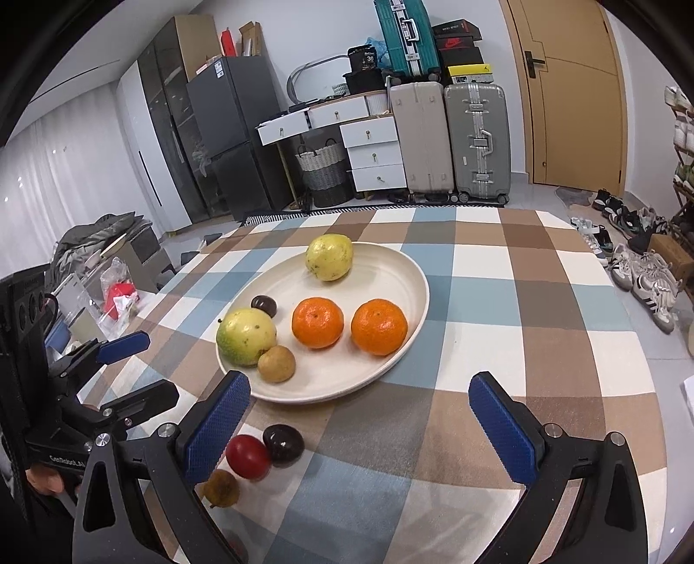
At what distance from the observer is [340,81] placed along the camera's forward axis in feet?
5.213

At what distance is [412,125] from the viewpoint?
1389 mm

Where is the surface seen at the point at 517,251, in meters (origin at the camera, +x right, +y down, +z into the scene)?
(0.197, -0.061, 0.288)

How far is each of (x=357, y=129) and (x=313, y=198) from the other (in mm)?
710

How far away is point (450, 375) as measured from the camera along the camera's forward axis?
0.625 ft

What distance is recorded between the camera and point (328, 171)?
6.061ft

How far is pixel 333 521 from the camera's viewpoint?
0.405 feet

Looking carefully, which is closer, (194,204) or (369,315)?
(369,315)

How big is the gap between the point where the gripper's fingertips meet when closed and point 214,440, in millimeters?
77

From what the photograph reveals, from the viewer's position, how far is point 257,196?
6.887ft

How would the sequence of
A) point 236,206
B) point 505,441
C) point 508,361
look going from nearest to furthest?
point 505,441, point 508,361, point 236,206

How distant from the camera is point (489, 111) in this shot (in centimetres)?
111.8

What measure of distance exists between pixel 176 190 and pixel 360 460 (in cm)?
348.9

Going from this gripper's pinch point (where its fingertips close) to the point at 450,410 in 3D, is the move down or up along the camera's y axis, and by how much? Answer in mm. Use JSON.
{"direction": "down", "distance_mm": 41}

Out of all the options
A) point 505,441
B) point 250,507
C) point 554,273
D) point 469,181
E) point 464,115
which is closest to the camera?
point 505,441

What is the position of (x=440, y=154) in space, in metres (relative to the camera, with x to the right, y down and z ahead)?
(0.515, -0.934, 1.466)

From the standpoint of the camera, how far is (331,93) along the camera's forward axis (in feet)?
5.524

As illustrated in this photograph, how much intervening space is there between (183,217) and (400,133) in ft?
9.220

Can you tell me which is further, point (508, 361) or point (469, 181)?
point (469, 181)

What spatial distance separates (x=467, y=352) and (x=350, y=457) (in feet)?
0.400

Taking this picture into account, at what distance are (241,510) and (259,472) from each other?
0.132 ft

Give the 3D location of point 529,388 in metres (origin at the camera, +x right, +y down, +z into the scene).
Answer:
(0.126, 0.066, 0.161)

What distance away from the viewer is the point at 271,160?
1936 millimetres

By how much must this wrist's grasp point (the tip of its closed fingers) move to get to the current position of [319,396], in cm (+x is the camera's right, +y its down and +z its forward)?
(-2.8, 2.7, 3.9)

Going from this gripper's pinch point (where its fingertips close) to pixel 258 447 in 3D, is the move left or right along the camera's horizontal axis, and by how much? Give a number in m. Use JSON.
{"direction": "left", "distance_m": 0.070}

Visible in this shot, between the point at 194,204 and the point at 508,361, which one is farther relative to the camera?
the point at 194,204

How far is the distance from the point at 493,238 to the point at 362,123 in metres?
1.598
